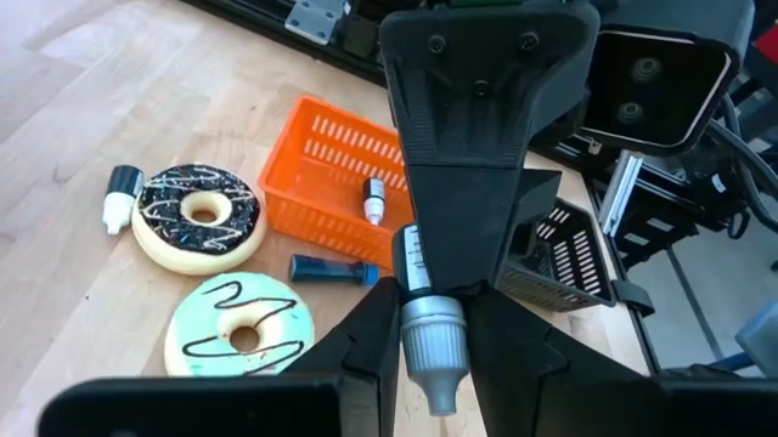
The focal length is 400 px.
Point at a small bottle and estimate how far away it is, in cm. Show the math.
Location: (125, 182)
Edges: (108, 233), (131, 166)
Apparent size = √((131 − 108)² + (233 − 166)²) = 71 px
Real size ≈ 4.8 cm
Distance from the camera = focal length × real size ÷ apparent size = 400 × 4.8 ÷ 71 = 27.0 cm
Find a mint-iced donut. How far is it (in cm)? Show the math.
Location: (238, 299)
Edges: (169, 324), (313, 324)
Apparent size = 313 − 169 = 144 px
Real size ≈ 7.9 cm
Distance from the camera = focal length × real size ÷ apparent size = 400 × 7.9 ÷ 144 = 21.9 cm
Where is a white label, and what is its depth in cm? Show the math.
Location: (415, 259)
Edges: (406, 227), (419, 288)
Apparent size = √((419 − 406)² + (288 − 227)²) = 62 px
Real size ≈ 1.6 cm
Distance from the camera = focal length × real size ÷ apparent size = 400 × 1.6 ÷ 62 = 10.3 cm
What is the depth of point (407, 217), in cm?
36.7
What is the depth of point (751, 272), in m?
2.172
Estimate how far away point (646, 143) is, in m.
0.150
